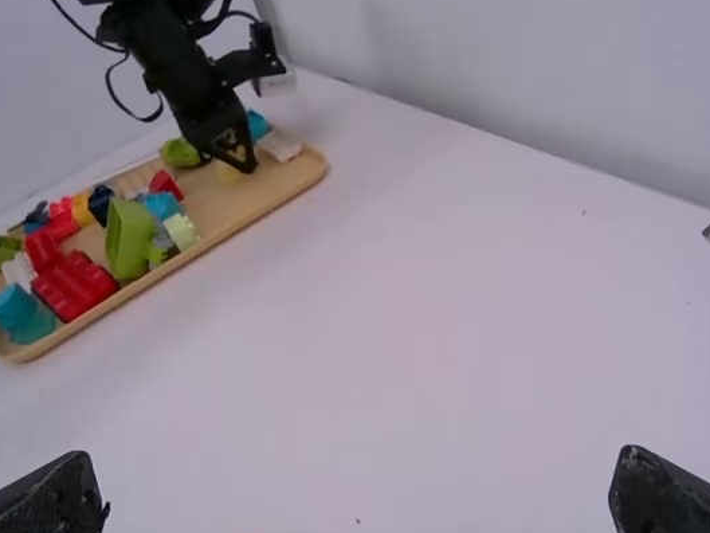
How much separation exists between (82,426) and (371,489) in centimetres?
24.1

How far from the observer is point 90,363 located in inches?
17.78

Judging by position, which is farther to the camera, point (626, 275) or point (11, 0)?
point (11, 0)

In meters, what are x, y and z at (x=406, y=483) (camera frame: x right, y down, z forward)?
(0.029, 0.126, 0.299)

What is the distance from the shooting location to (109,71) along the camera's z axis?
0.72m

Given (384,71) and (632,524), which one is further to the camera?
(384,71)

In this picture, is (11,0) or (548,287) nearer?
(548,287)

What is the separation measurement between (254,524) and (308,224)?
286mm

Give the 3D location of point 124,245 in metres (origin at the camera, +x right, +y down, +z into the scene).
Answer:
(-0.215, -0.020, 0.488)

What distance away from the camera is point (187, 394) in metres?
0.40

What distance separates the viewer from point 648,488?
8.2 centimetres

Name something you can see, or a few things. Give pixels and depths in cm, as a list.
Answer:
- wooden tray (305, 181): 55.8 cm

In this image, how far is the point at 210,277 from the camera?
0.50m

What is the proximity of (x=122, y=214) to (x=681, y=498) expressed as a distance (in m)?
0.49

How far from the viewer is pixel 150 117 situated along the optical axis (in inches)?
30.62

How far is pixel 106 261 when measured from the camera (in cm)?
55.7

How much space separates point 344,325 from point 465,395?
0.11m

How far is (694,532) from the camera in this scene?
71mm
